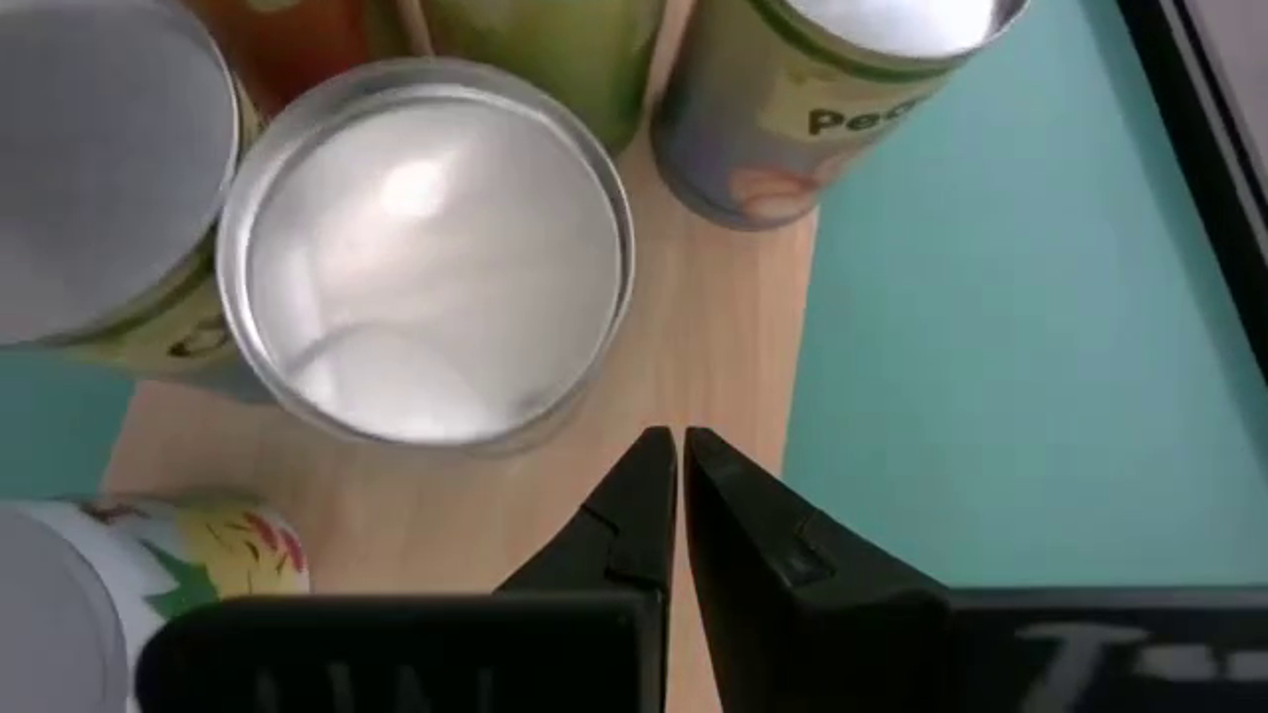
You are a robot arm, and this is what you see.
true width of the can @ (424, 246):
6.7 cm
